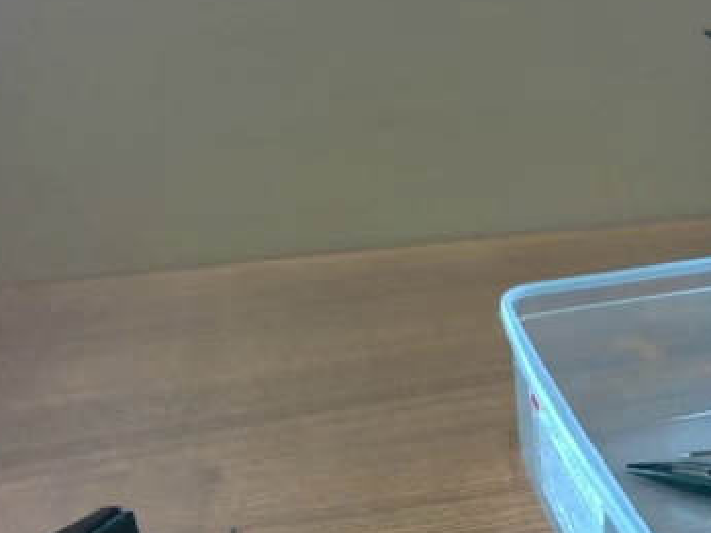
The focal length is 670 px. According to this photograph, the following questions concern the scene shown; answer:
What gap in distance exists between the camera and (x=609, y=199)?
615 millimetres

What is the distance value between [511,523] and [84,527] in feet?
0.862

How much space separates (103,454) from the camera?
0.403 metres

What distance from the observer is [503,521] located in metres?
0.309

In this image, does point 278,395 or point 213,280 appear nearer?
point 278,395

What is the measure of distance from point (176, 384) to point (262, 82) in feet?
0.845

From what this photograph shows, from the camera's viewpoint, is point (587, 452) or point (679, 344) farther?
point (679, 344)

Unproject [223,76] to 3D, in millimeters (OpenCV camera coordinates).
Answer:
(-103, -152, 567)

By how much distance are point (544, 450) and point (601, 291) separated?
0.097m

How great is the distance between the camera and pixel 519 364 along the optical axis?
0.278 meters

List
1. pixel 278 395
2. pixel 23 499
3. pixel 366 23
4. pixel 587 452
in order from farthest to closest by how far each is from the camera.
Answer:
pixel 366 23, pixel 278 395, pixel 23 499, pixel 587 452

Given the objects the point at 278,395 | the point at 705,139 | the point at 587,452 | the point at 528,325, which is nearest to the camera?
the point at 587,452

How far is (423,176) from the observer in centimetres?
60.3

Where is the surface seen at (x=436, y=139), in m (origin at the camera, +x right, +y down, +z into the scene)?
(0.073, -0.111, 0.590)

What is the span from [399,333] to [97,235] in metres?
0.298

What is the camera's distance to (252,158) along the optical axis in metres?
0.594

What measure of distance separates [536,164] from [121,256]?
15.02 inches

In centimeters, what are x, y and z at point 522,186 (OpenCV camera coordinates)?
(15.6, -7.4, 60.9)

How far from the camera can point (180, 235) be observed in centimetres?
62.2

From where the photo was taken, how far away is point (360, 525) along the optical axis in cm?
32.2

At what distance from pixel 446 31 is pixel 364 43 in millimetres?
68

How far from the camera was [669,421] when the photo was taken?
0.354 m

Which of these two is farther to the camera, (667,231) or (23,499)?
(667,231)
